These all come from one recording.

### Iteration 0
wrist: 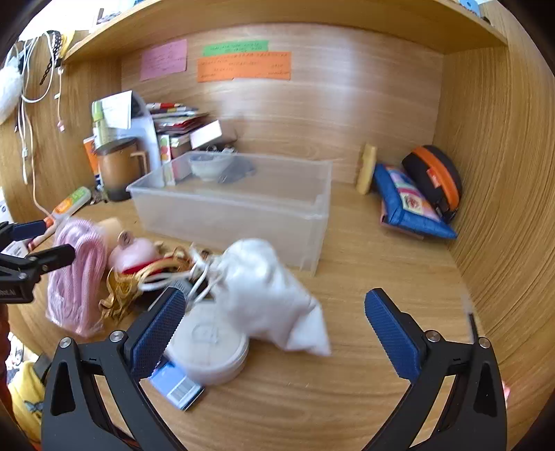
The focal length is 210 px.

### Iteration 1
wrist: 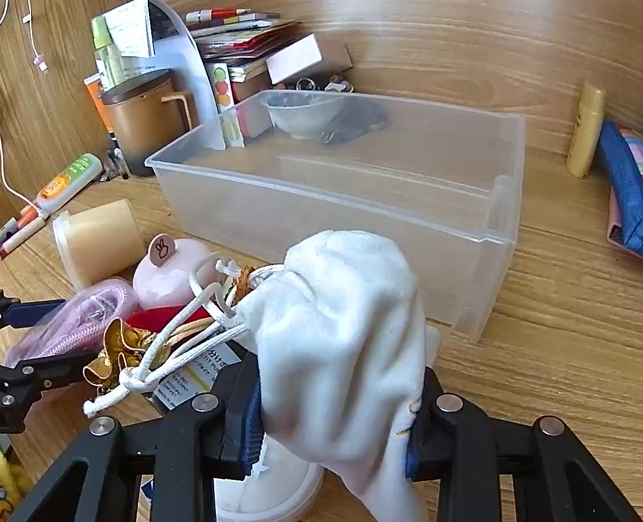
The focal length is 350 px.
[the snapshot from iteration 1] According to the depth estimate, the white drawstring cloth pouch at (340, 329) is 8 cm from the camera.

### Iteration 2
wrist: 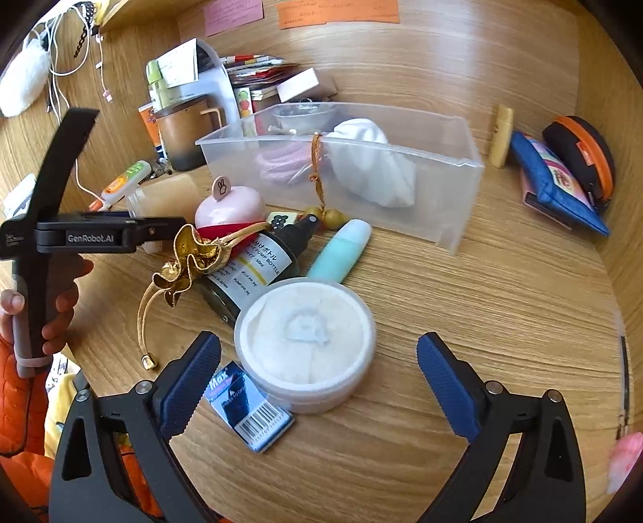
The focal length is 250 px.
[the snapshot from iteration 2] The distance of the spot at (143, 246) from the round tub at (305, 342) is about 21 cm.

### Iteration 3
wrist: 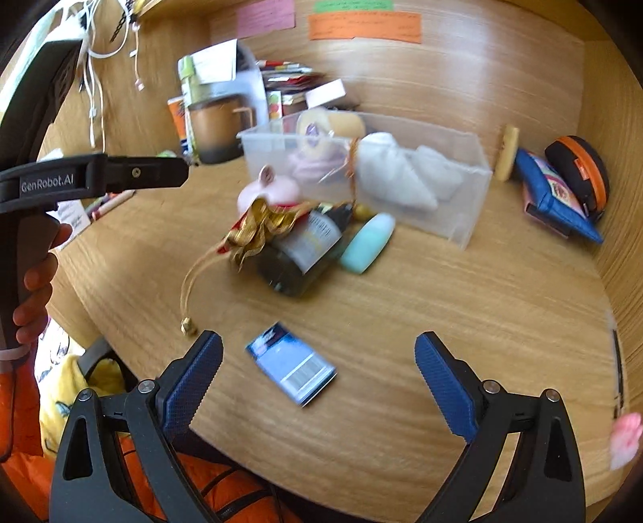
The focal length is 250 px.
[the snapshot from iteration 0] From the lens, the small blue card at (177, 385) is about 12 cm away.
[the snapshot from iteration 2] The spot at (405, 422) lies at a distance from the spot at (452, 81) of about 43 cm.
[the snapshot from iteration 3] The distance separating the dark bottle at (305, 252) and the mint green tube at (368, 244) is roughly 6 cm.
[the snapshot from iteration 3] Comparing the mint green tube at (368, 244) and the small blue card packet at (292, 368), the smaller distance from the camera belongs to the small blue card packet.
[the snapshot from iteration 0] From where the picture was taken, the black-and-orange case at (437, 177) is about 25 cm away.
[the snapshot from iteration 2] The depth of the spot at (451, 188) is 14 cm.
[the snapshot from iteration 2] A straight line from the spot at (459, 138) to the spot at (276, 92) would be 28 cm long.
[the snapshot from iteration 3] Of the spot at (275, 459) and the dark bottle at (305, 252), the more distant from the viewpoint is the dark bottle at (305, 252).
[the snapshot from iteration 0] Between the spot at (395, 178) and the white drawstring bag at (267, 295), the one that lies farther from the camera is the spot at (395, 178).
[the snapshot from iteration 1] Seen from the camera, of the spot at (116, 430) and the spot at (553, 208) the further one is the spot at (553, 208).
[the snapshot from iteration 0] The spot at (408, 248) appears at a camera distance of 27 cm.
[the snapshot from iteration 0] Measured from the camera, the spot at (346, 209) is 35 cm away.
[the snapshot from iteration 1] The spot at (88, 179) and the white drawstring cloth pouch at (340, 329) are 46 cm apart.
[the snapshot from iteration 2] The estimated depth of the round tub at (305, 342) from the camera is 10 cm.
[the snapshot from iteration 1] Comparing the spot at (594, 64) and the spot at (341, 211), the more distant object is the spot at (594, 64).
